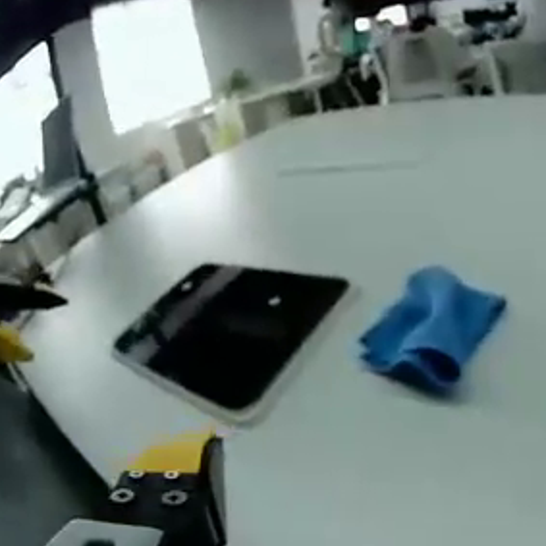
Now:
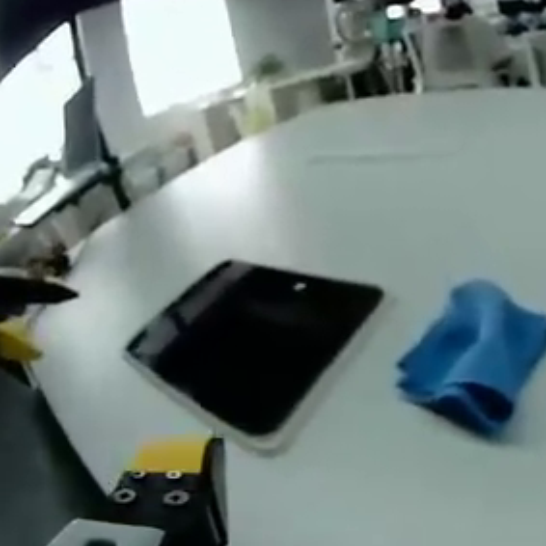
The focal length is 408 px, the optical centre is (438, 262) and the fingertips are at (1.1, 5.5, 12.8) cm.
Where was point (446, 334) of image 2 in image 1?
[403, 313]
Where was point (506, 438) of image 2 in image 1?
[456, 399]
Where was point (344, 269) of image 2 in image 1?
[312, 265]
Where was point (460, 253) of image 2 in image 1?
[418, 247]
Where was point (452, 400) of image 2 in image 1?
[406, 365]
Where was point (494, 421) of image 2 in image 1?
[444, 381]
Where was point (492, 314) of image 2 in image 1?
[443, 294]
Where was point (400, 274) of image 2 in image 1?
[364, 268]
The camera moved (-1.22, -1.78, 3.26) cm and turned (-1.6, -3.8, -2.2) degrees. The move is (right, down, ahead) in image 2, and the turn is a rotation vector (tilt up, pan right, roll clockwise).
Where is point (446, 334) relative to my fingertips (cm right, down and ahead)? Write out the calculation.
Match in image 1: (403, 313)
Lens distortion: small
With the camera's turn undone = (403, 313) rotated by (1.6, 3.8, 2.2) degrees = (429, 300)
Shift in y = 300 - 334 = -34 px
Pixels from centre = 300 - 262 = 38 px
Depth = (focal length * move down - pixels from centre * move ahead) / shift = (408 * (-1.78) - 38 * 3.26) / (-34) = (-726.24 - 123.88) / (-34) = -850.12 / (-34) = 25.0 cm
Right of the camera = (x - centre x) * depth / focal length = (446 - 438) * 25.0 / 408 = 0.5 cm
Down from the camera = (y - centre y) * depth / focal length = (334 - 262) * 25.0 / 408 = 4.4 cm
Offset = (right, down, depth) - fingertips = (0.5, 4.4, 25.0) - (1.1, 5.5, 12.8) = (-0.6, -1.1, 12.2) cm
Would the fingertips close on that exact spot? no
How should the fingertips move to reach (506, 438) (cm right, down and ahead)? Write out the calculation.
Match in image 1: (456, 399)
Lens distortion: too large to triangulate
Depth by eye: about 20.1 cm
Right of the camera: about 3.6 cm
Down from the camera: about 9.4 cm
Offset = (right, down, depth) - fingertips = (3.6, 9.4, 20.1) - (1.1, 5.5, 12.8) = (2.5, 3.9, 7.3) cm
Would the fingertips close on that exact spot? no
